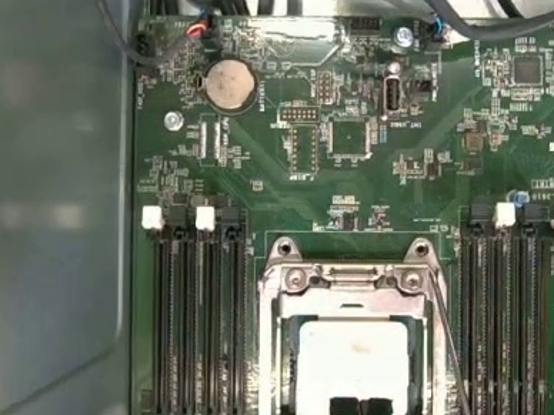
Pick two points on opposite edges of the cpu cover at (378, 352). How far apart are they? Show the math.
True size: about 7.5 cm
Endpoints: (260, 352), (446, 352)
Size in the image = 446 - 260 = 186 px
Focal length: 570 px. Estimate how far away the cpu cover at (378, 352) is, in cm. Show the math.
Distance from the camera = focal length * true size / size in the image = 570 * 7.5 / 186 = 23.0 cm
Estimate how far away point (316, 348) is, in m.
0.223
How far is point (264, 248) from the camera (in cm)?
23.2
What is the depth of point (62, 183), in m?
0.176
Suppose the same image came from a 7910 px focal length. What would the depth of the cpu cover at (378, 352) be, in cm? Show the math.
Distance from the camera = focal length * true size / size in the image = 7910 * 7.5 / 186 = 319.0 cm
